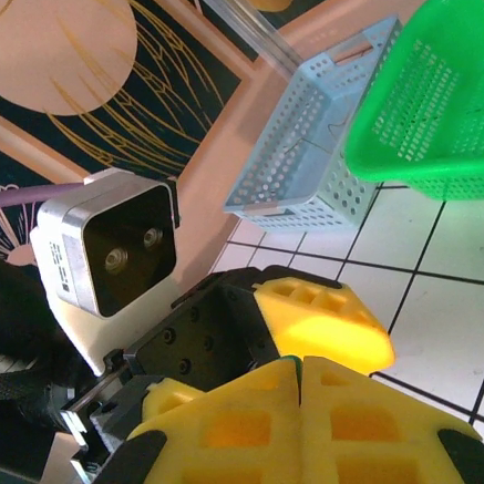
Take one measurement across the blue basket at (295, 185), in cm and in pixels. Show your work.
Real size: about 30.8 cm
Opposite edges: (284, 230), (390, 18)
Apparent size = sqrt((390 - 284)^2 + (230 - 18)^2) = 237 px
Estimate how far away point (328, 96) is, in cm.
73.6
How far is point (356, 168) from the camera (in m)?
0.405
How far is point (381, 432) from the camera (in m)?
0.072
